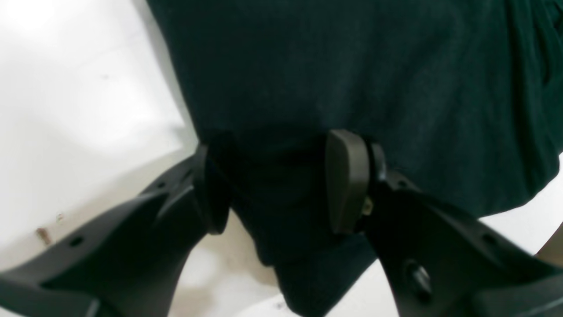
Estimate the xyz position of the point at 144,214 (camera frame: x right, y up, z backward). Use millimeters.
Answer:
(-39, -14, -65)

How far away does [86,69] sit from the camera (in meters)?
0.11

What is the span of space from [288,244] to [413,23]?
0.415ft

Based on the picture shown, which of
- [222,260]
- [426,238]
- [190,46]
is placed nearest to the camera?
[426,238]

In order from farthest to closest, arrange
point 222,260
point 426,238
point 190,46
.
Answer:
point 222,260
point 190,46
point 426,238

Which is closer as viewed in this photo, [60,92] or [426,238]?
[426,238]

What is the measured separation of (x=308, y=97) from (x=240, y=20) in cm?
4.3

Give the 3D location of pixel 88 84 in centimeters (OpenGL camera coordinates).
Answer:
(-9.0, 3.5, -10.7)

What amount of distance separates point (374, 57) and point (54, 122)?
0.15 m

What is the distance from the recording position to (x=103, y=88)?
0.11 m

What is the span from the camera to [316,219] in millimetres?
114

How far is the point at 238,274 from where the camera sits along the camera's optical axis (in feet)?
0.45

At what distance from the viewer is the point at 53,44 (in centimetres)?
10.3

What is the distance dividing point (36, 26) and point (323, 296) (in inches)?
7.11

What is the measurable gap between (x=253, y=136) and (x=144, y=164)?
56mm

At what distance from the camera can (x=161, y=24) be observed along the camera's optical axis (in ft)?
0.34

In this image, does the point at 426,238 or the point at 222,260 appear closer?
the point at 426,238

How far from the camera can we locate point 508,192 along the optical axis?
0.492ft

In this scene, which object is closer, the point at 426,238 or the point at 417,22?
the point at 426,238

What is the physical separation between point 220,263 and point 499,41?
0.21 metres

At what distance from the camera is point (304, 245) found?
11.5 centimetres

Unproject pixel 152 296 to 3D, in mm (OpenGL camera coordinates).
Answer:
(-39, -40, -69)

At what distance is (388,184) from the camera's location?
0.256 feet
